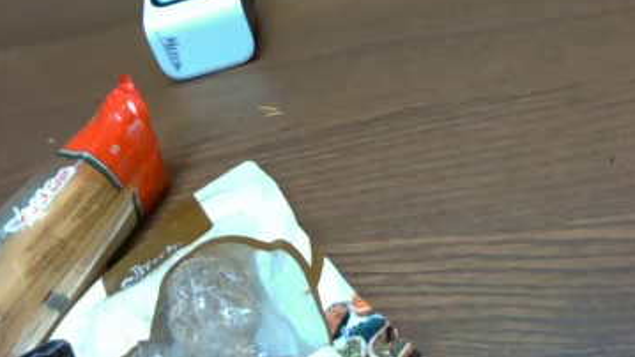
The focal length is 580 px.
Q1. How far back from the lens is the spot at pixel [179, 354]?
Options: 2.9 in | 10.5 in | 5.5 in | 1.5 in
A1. 10.5 in

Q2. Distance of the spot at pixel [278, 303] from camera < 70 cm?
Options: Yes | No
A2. Yes

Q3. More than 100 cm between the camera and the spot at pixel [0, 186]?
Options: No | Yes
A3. No

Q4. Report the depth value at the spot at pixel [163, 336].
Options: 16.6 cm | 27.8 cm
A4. 27.8 cm

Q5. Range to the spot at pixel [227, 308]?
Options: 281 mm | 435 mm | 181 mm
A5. 281 mm

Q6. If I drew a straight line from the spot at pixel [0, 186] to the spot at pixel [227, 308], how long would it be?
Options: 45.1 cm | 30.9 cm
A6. 30.9 cm

